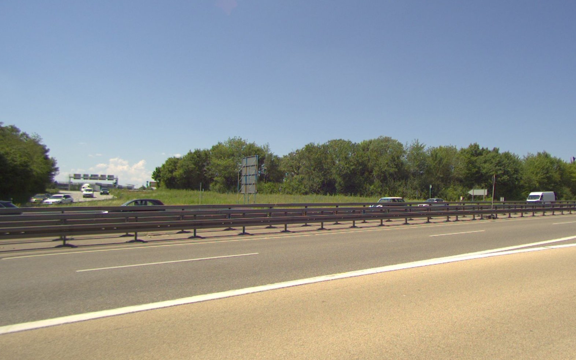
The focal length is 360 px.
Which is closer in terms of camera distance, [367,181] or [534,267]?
[534,267]

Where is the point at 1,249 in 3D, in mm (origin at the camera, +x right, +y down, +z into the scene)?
(-7817, 1837, 10242)

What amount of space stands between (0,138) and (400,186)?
75100 mm

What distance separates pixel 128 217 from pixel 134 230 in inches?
66.9

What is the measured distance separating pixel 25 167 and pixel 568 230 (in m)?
76.5

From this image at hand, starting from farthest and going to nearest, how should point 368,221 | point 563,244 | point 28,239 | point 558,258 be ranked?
point 368,221 → point 28,239 → point 563,244 → point 558,258

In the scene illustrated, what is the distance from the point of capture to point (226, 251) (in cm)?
901

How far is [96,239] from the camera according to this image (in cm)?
1204

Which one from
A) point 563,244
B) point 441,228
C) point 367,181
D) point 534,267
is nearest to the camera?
point 534,267

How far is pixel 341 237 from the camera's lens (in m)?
11.6

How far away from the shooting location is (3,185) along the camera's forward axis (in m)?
63.9

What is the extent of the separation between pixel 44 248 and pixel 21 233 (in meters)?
0.83

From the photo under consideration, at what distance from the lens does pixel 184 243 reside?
10912 millimetres

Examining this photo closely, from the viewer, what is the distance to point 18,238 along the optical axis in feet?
39.3

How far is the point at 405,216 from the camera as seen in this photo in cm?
2138

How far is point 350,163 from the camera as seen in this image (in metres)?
77.2

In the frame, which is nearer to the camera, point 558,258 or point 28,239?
point 558,258

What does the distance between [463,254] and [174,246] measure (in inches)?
300

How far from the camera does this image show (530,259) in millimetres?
7197

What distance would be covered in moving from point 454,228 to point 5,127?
89215mm

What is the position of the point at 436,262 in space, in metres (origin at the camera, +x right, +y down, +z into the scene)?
(2.92, 1.55, 6.86)

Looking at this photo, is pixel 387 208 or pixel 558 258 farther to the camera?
pixel 387 208

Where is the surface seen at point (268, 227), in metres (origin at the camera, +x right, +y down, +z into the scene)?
(-0.82, 1.95, 15.60)
